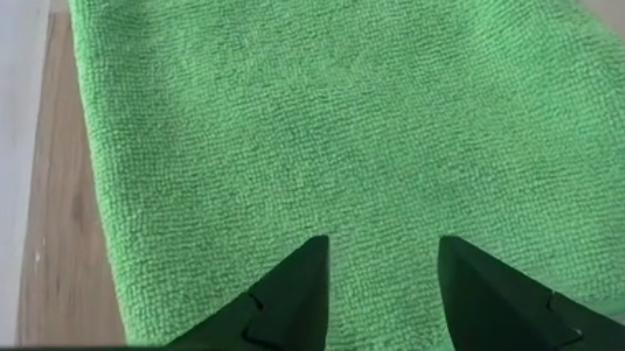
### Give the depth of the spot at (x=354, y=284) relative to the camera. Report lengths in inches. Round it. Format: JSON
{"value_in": 6}

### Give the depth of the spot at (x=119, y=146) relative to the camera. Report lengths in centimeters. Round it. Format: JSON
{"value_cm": 16}

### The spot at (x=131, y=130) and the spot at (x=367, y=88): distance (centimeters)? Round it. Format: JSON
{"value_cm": 9}

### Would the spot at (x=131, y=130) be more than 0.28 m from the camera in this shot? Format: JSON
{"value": false}

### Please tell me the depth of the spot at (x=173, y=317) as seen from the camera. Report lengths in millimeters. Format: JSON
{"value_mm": 142}

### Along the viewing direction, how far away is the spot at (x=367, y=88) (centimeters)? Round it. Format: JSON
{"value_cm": 17}

